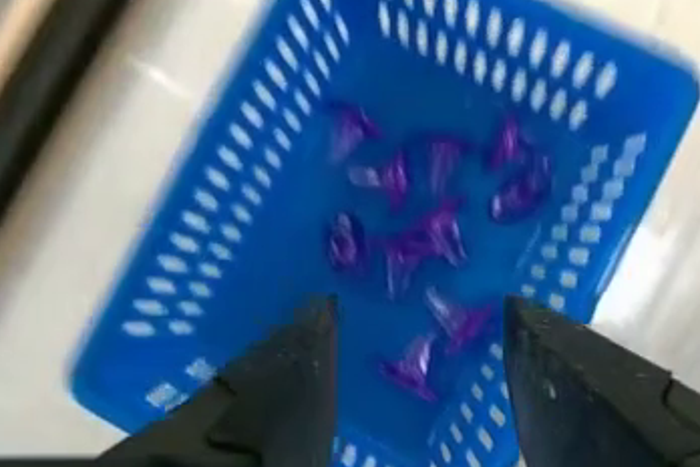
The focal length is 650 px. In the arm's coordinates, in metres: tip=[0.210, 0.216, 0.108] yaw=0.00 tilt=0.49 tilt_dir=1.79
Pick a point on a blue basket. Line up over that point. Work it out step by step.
Blue basket: at (401, 33)
Spot straight below the gripper: (435, 310)
Error right in the picture: about -0.009 m
Error up in the picture: about 0.092 m
Picture right, in the arm's axes = (cos(yaw), sin(yaw)) = (cos(0.00), sin(0.00)) = (1.000, 0.000)
Picture up, in the arm's axes = (-sin(yaw), cos(yaw)) = (0.000, 1.000)
Move = error right * picture right + error up * picture up = -0.009 * (1.000, 0.000) + 0.092 * (0.000, 1.000) = (-0.009, 0.092) m
New position = tip + move = (0.210, 0.216) + (-0.009, 0.092) = (0.201, 0.308) m
Distance to move = sqrt((-0.009)^2 + 0.092^2) = 0.092 m
Lined up before moving (within 0.02 m)? 0.092 >= 0.02, so no
